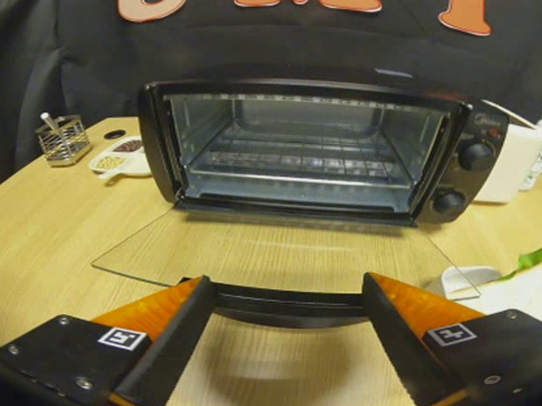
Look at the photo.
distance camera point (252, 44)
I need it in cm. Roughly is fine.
70 cm.
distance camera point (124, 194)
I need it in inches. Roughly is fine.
17 in.
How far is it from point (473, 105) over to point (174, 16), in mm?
864 mm.
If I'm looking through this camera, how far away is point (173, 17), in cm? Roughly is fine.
66 cm.
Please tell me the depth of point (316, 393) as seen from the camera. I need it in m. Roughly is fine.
0.18 m.
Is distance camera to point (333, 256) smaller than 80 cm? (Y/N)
Y.
